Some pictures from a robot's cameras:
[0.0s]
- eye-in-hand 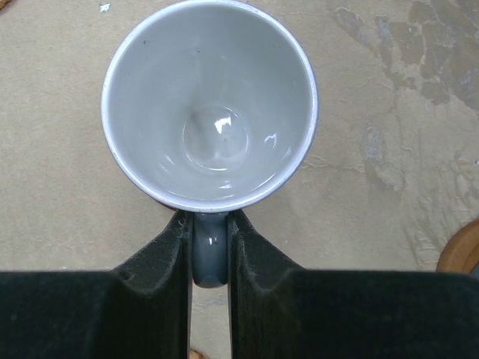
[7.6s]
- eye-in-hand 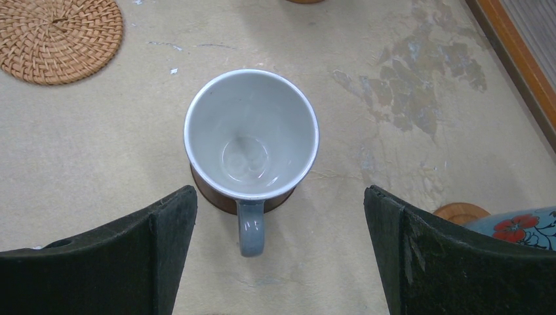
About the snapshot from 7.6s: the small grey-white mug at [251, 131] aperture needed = 63 mm.
